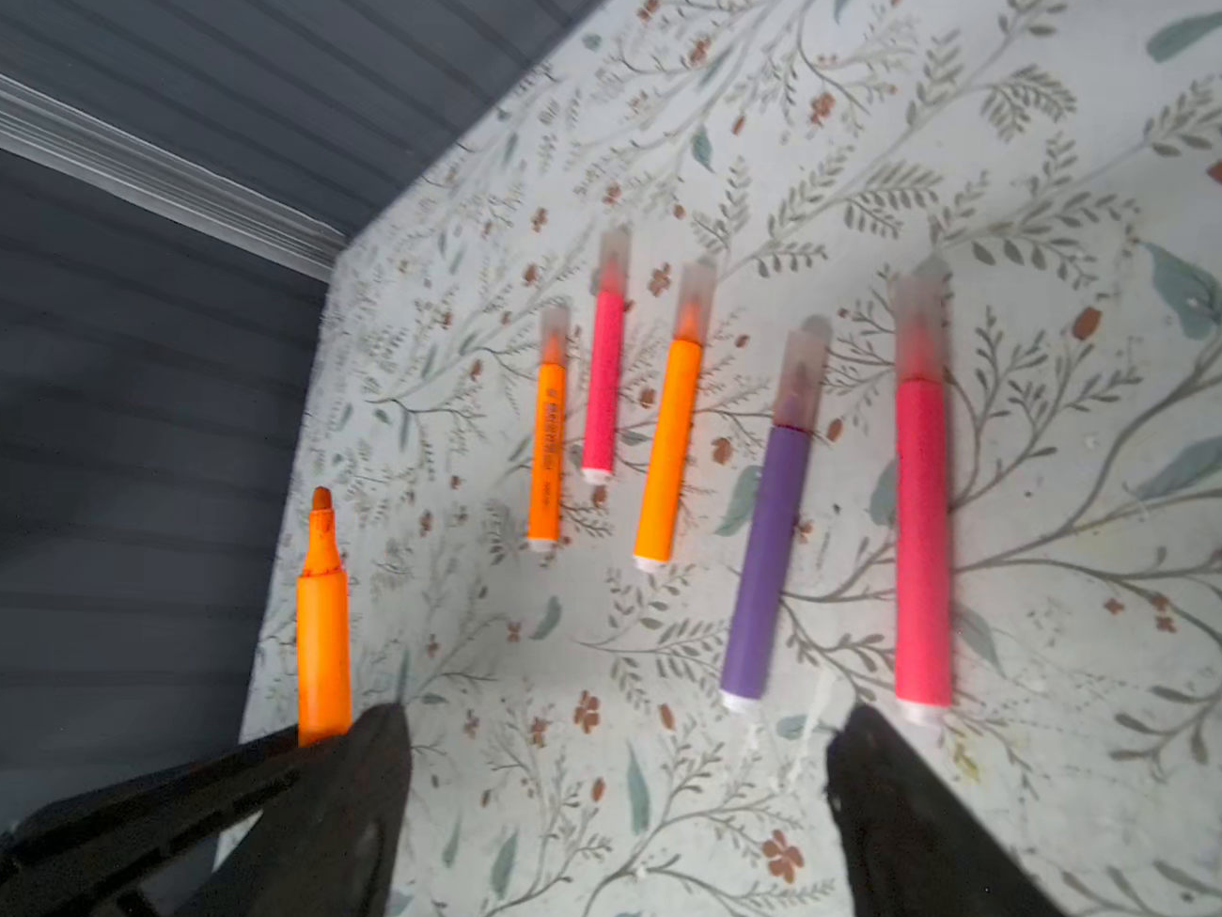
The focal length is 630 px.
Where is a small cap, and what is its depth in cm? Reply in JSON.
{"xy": [557, 309], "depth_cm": 37.8}
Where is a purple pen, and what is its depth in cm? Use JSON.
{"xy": [808, 344], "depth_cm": 25.1}
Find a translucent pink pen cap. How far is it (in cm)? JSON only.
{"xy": [696, 278], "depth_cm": 30.3}
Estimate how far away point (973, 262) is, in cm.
22.1
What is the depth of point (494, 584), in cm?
36.4
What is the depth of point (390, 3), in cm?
51.6
